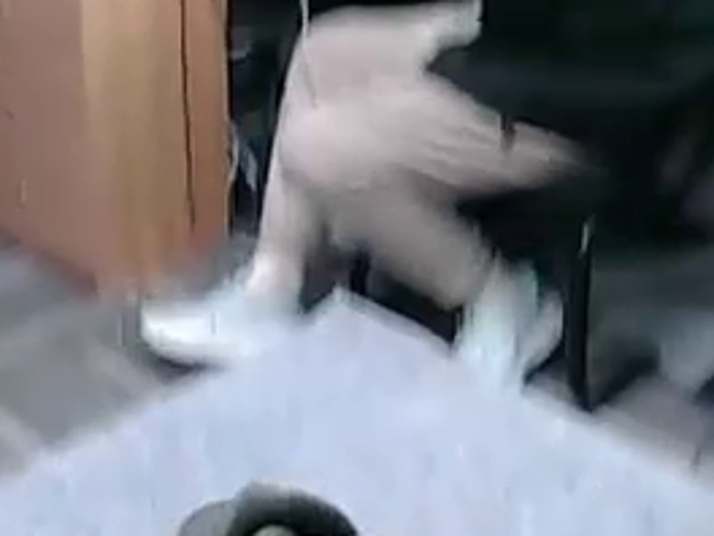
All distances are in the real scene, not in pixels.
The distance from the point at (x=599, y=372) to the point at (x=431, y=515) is 132 cm.
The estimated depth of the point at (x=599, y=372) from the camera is 188 cm.
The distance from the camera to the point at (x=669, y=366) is 190 cm.
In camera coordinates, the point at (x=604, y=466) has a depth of 63 cm.
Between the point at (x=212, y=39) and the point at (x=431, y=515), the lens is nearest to the point at (x=431, y=515).
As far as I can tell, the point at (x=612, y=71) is 150 cm from the camera.
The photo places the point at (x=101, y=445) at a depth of 65 cm.
